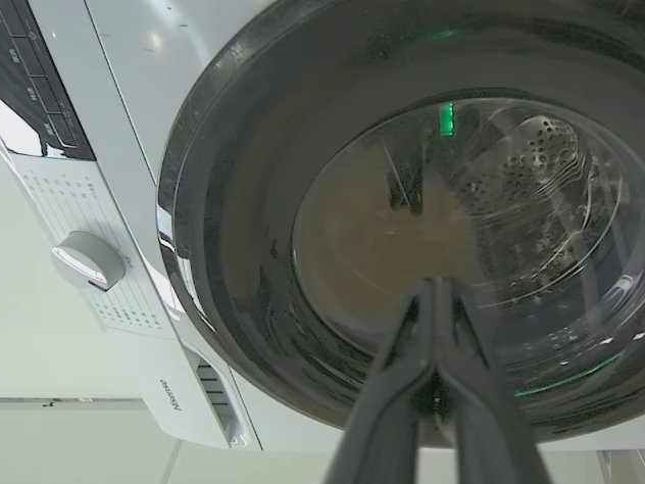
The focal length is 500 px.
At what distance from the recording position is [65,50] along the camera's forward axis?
37.7 cm

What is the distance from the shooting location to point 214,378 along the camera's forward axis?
52.3 cm

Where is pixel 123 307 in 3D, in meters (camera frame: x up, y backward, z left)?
(-0.060, -0.491, 0.173)

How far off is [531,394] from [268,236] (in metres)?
0.302

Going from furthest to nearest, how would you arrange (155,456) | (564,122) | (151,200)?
(155,456), (151,200), (564,122)

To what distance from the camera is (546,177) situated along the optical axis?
1.188 feet

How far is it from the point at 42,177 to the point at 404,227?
0.933ft

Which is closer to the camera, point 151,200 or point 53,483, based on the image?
point 151,200

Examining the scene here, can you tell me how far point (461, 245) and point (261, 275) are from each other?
16.6 centimetres

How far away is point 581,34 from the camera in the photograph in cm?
24.4

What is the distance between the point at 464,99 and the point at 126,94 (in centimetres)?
22.5

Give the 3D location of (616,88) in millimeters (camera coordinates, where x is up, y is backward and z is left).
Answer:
(87, -259, -162)

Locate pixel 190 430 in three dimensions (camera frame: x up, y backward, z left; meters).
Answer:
(-0.207, -0.583, 0.142)

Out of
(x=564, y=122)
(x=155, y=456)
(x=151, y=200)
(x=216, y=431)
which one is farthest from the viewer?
(x=155, y=456)

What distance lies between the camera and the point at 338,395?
47.3 cm

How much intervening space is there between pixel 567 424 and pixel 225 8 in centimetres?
45.1

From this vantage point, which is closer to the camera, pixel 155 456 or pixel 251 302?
pixel 251 302

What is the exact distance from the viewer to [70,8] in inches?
14.14

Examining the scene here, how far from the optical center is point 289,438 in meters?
0.556

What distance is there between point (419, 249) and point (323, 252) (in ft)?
0.270

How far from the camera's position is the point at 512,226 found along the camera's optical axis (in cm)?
40.5

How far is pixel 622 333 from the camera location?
16.05 inches

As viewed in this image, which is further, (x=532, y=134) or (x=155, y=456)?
(x=155, y=456)
